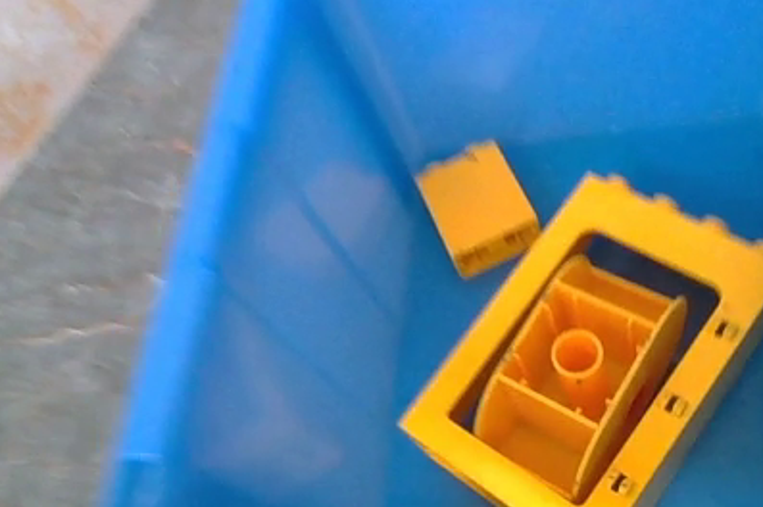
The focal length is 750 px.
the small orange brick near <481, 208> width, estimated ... 3.2 centimeters
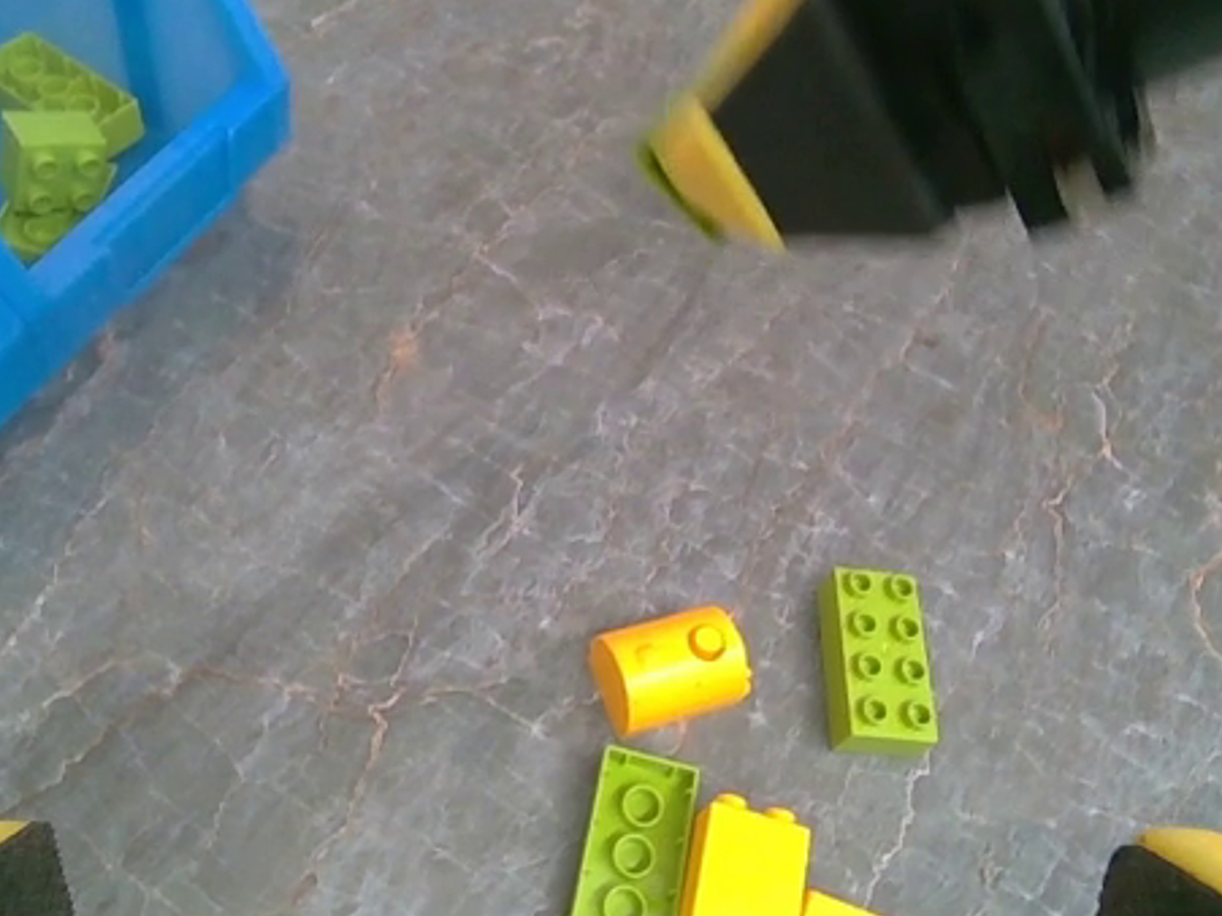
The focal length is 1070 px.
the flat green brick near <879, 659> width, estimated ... 3.6 centimeters
